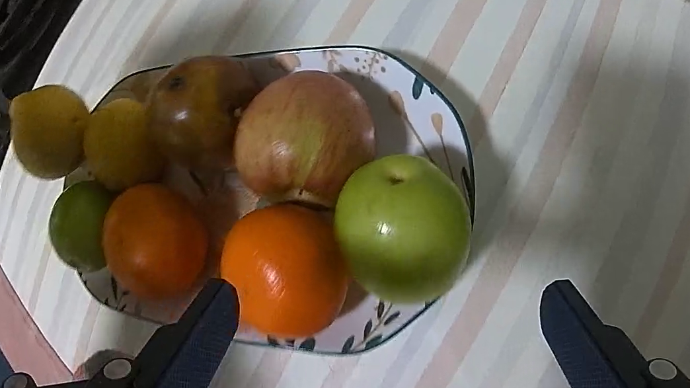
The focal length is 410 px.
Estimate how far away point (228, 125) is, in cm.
18.5
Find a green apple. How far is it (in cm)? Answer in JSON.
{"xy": [402, 229], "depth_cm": 14.6}
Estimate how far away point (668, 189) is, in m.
0.197
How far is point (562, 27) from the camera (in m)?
0.226
